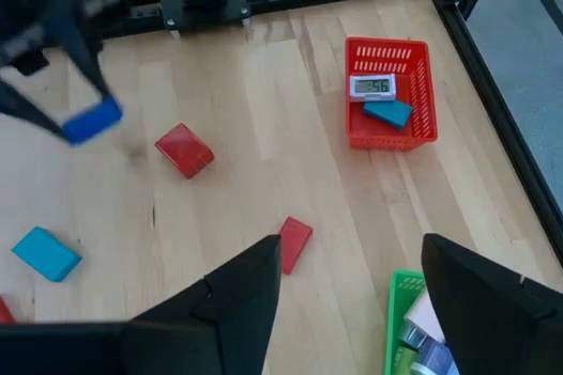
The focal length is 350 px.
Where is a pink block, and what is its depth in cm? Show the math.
Position in the image: (184, 147)
Endpoints: (168, 132), (203, 169)
Span in the image = √((203 - 168)² + (169 - 132)²) = 51 px
True span ≈ 6.3 cm
Depth = focal length × true span / span in the image = 350 × 6.3 / 51 = 43.2 cm
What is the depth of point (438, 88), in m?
0.521
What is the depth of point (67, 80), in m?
0.485
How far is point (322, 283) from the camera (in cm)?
41.6
